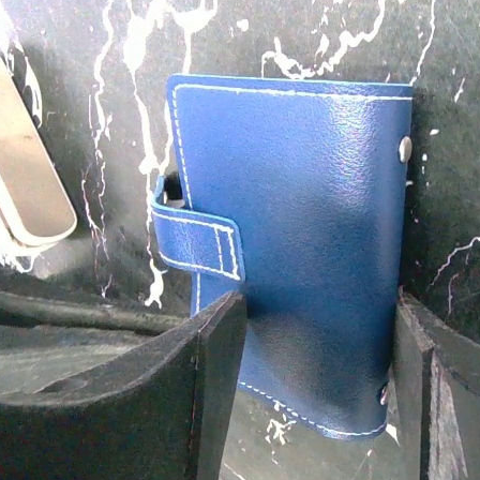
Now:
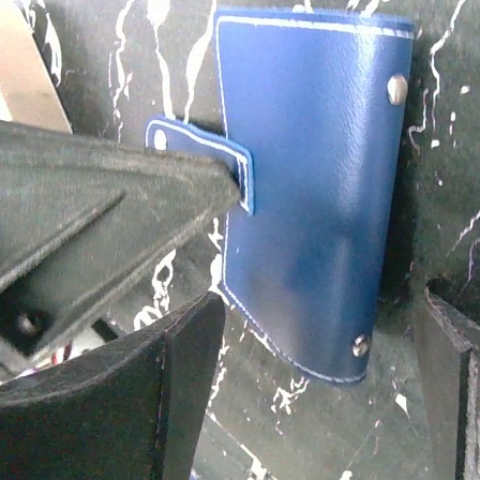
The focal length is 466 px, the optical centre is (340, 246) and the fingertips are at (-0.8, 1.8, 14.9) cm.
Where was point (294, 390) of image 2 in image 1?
[286, 421]
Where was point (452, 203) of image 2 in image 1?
[429, 240]
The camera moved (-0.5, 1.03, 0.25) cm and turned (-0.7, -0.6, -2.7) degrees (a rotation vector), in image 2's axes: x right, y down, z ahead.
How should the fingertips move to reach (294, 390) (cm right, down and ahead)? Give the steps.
Match in image 1: (286, 421)
Lens distortion: small
Corrected for the turn = (286, 421) rotated by (0.7, 0.6, 2.7) degrees = (283, 412)
Shift in y = 412 − 390 = 22 px
Pixels from centre = 412 − 246 = 166 px
Depth = (focal length × move down − pixels from centre × move ahead) / shift = (466 × 1.03 − 166 × 0.25) / 22 = (479.98 − 41.5) / 22 = 438.48 / 22 = 19.9 cm
Right of the camera = (x − centre x) × depth / focal length = (294 − 340) × 19.9 / 466 = -2.0 cm
Down from the camera = (y − centre y) × depth / focal length = (390 − 246) × 19.9 / 466 = 6.1 cm
Offset = (right, down, depth) − fingertips = (-2.0, 6.1, 19.9) − (-0.8, 1.8, 14.9) = (-1.2, 4.3, 5.0) cm
Between the fingers? no
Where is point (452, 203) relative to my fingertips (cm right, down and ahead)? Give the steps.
Match in image 1: (429, 240)
Lens distortion: small
Corrected for the turn = (429, 240) rotated by (0.7, 0.6, 2.7) degrees = (434, 239)
Shift in y = 239 − 203 = 36 px
Pixels from centre = 239 − 246 = -7 px
Depth = (focal length × move down − pixels from centre × move ahead) / shift = (466 × 1.03 − (-7) × 0.25) / 36 = (479.98 − (-1.75)) / 36 = 481.73 / 36 = 13.4 cm
Right of the camera = (x − centre x) × depth / focal length = (452 − 340) × 13.4 / 466 = 3.2 cm
Down from the camera = (y − centre y) × depth / focal length = (203 − 246) × 13.4 / 466 = -1.2 cm
Offset = (right, down, depth) − fingertips = (3.2, -1.2, 13.4) − (-0.8, 1.8, 14.9) = (4.0, -3.0, -1.5) cm
Between the fingers? no
